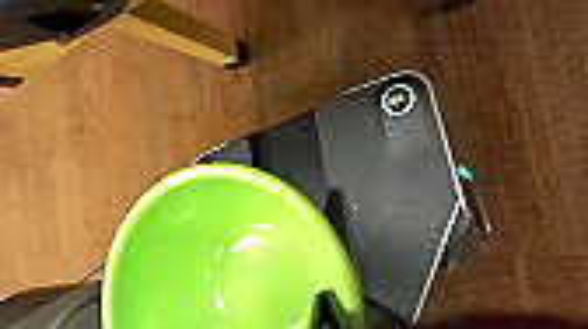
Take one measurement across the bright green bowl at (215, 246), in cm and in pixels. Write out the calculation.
Physical size ≈ 10.6 cm
Opposite edges: (113, 246), (341, 246)
Size in the image = 341 - 113 = 228 px
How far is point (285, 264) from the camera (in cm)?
16.3
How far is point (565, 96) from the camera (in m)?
0.66
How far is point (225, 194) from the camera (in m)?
0.16
